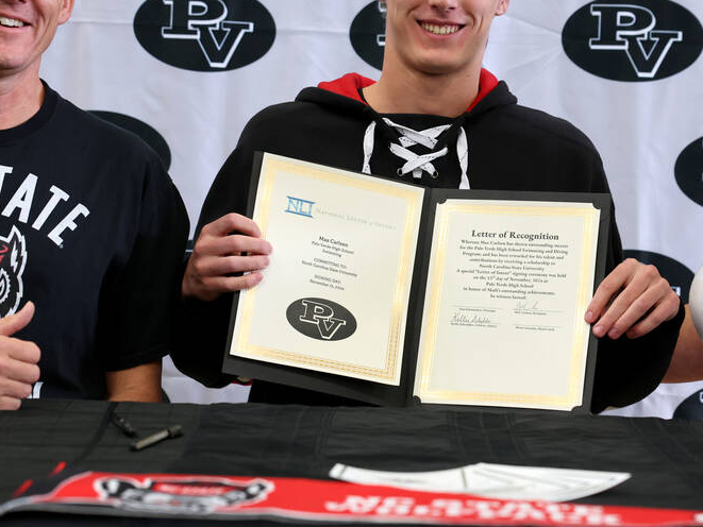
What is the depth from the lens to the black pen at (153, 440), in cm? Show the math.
Edge pixels: (129, 448), (182, 428)
True size parallel to the image plane: about 7.1 cm
Apparent size = sqrt((182 - 129)^2 + (448 - 428)^2) = 57 px
Focal length: about 1000 px
Depth = focal length * true size / apparent size = 1000 * 7.1 / 57 = 124.6 cm
